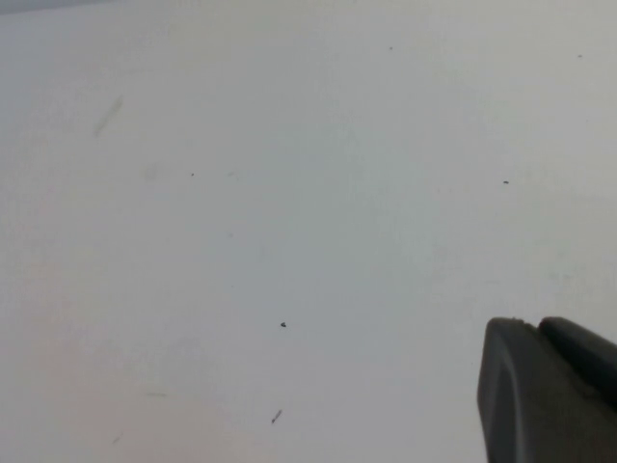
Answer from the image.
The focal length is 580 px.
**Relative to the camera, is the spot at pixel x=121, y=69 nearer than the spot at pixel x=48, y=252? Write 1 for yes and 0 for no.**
0

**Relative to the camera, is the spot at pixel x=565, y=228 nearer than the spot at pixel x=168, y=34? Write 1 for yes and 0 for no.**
1

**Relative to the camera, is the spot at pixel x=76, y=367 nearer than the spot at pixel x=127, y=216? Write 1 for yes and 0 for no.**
1

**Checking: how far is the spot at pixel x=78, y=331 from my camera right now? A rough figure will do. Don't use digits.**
Thirty-one centimetres

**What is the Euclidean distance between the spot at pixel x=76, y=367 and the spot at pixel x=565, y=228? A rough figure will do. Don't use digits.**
Twenty-six centimetres

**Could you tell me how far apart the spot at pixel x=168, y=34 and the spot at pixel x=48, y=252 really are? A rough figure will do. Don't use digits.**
Twenty-five centimetres

